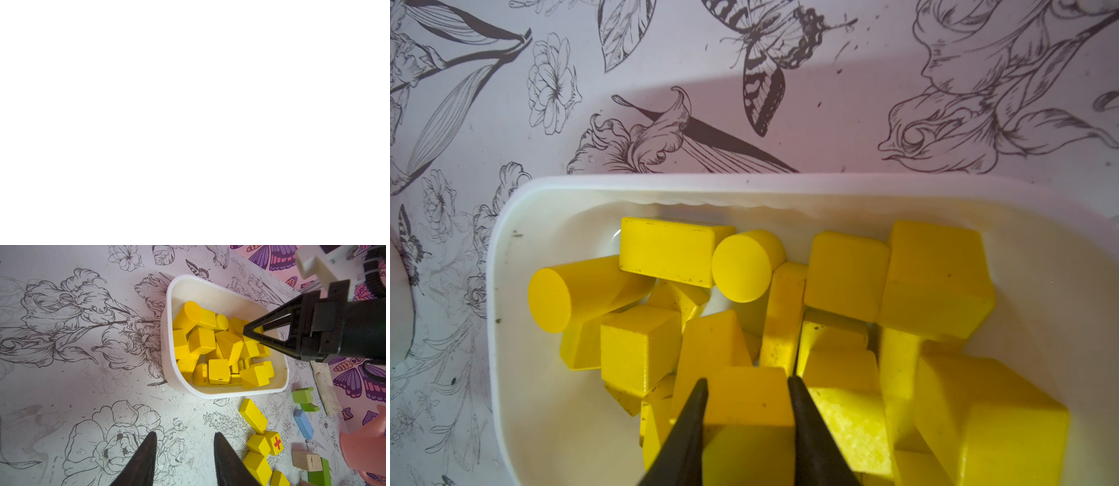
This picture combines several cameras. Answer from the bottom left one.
From the camera, how far is point (329, 384)? In cm, please. Leave out the unit.

49.7

From the camera, how far is the red cross at (276, 443)? In cm, please. Leave out the unit.

24.5

From the camera, how far is point (157, 467)? In cm, please. Leave out the unit.

17.2

From the camera, how far is point (107, 329)? In cm, please. Leave out the unit.

18.4

From the camera, how far is point (283, 397)? In cm, please. Leave out the unit.

34.6

From the camera, how far is point (175, 431)? In cm, please. Leave out the unit.

19.4

What distance is point (199, 255) from the camera at? In cm, please. Leave out the unit.

32.3

distance camera point (117, 392)
In cm, please. Leave out the unit.

17.1

